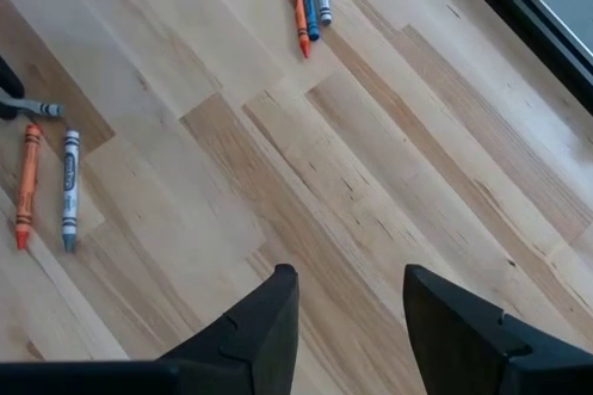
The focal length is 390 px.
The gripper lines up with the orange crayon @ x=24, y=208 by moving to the left.
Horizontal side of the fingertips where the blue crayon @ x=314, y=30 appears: left
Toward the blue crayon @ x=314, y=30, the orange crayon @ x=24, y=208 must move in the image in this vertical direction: up.
